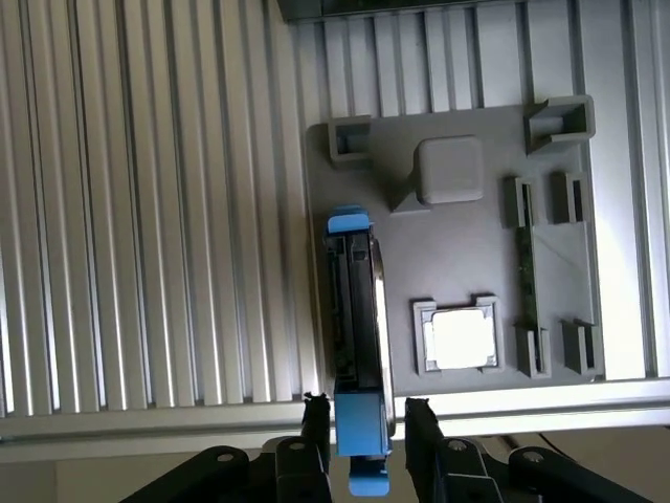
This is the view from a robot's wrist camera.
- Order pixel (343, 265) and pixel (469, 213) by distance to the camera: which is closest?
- Pixel (343, 265)
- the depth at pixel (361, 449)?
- 16.7 cm
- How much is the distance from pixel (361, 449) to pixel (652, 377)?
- 28.1 cm
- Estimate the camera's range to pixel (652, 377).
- 31.7 cm
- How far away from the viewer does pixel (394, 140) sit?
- 31.6 cm
